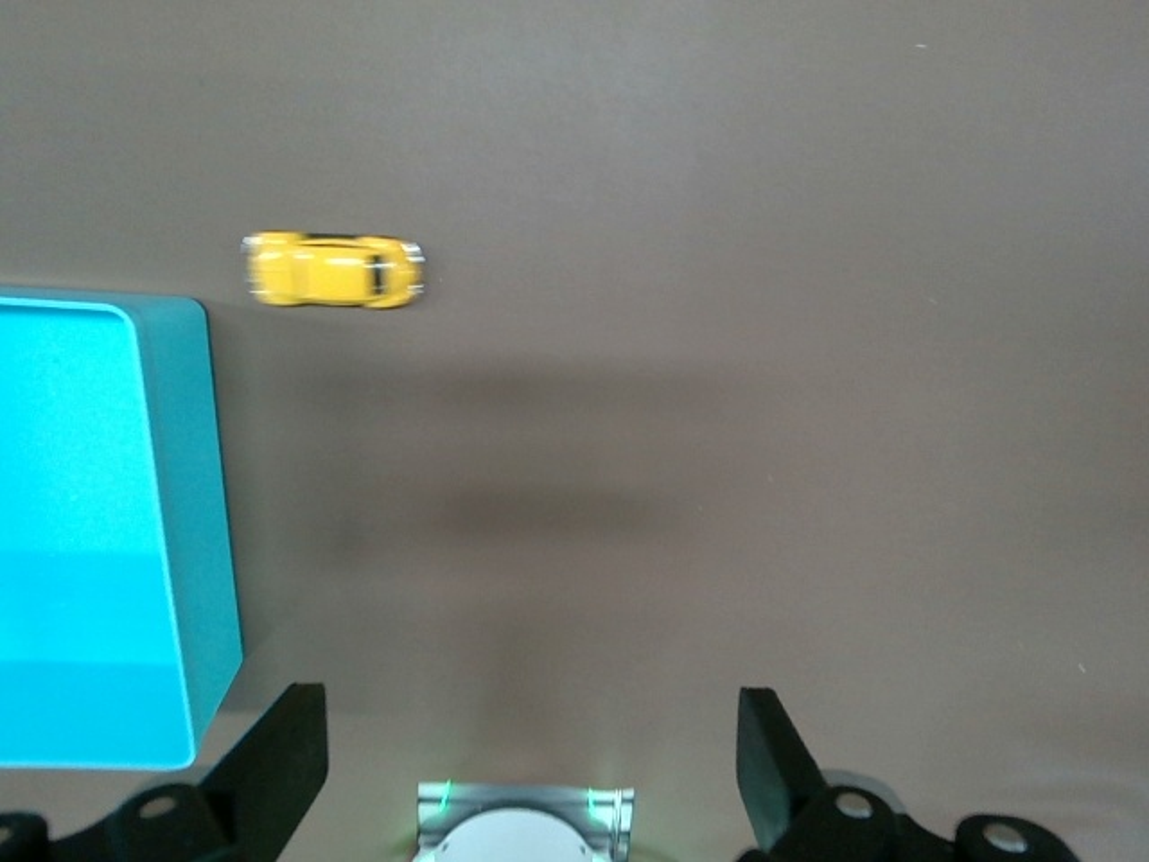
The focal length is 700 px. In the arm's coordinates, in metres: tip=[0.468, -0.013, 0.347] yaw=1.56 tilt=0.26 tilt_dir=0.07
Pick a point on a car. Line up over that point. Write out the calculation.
Car: pixel (293, 268)
Going straight down, the gripper lands at: (553, 355)
Offset right in the image ≈ -0.174 m
Offset up in the image ≈ 0.065 m
Image right, in the arm's axes = (cos(yaw), sin(yaw)) = (cos(1.56), sin(1.56)) = (0.011, 1.000)
Image up, in the arm's axes = (-sin(yaw), cos(yaw)) = (-1.000, 0.011)
Move = offset right × image right + offset up × image up = -0.174 × (0.011, 1.000) + 0.065 × (-1.000, 0.011) = (-0.067, -0.173) m
Target = tip + move = (0.468, -0.013) + (-0.067, -0.173) = (0.401, -0.186) m
Length of the move = √((-0.067)² + (-0.173)²) = 0.186 m
Lined up before moving (within 0.02 m)? 0.186 ≥ 0.02, so no
